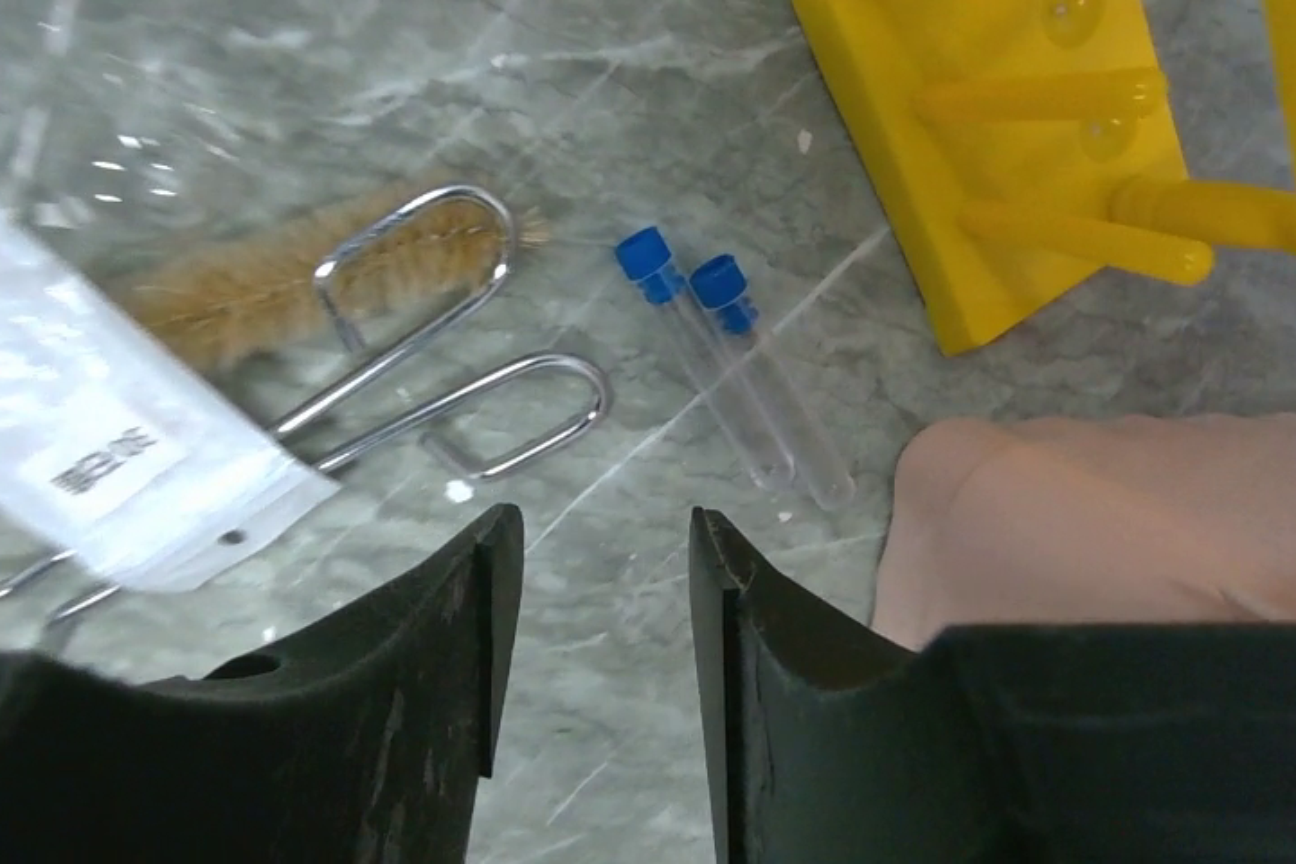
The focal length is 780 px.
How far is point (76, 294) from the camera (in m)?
0.156
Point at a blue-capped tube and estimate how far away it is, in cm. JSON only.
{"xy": [645, 256], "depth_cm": 19.4}
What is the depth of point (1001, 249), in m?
0.208
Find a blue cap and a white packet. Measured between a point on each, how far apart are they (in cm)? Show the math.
Blue cap: at (719, 283), depth ≈ 20.4 cm
White packet: at (24, 391), depth ≈ 16.3 cm
Difference across the image ≈ 15.3 cm
Depth difference = 20.4 − 16.3 = 4.1 cm
Total distance = √(difference across the image² + depth difference²) = √(15.3² + 4.1²) = 15.8 cm
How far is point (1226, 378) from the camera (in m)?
0.257
